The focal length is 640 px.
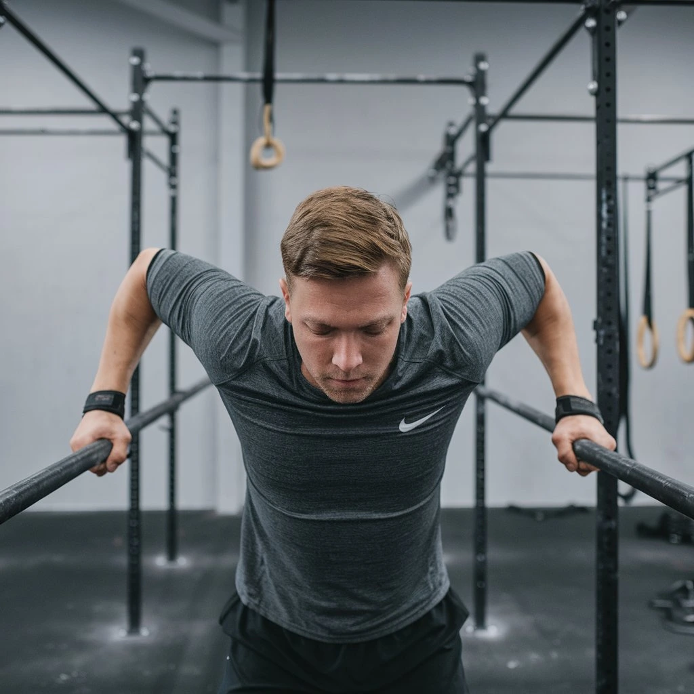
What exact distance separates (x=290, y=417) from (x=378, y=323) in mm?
239

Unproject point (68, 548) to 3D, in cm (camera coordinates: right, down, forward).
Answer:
(-144, 104, 328)

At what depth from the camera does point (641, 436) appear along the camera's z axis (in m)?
4.21

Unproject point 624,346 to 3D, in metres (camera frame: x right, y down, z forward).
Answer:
(1.16, 0.00, 2.65)

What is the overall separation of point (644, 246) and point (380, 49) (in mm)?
2160

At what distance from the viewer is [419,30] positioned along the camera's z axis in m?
4.20

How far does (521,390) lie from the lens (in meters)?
4.21

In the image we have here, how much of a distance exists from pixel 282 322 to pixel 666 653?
208cm

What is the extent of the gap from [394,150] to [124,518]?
287 cm

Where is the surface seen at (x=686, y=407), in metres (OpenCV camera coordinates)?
(2.25, 0.40, 4.22)

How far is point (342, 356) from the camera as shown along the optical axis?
0.95 m

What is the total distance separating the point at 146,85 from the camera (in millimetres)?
2459

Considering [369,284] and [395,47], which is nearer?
[369,284]

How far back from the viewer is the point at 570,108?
421cm

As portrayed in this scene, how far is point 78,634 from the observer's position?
7.84ft

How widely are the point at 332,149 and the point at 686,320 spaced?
236cm

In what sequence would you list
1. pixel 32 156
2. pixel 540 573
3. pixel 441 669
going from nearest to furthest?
pixel 441 669, pixel 540 573, pixel 32 156

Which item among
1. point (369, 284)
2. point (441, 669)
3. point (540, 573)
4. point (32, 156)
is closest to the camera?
point (369, 284)

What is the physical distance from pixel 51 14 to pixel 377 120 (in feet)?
6.91

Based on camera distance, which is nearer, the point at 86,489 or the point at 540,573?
the point at 540,573

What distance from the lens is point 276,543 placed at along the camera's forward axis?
3.87 ft

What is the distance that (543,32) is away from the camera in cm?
425
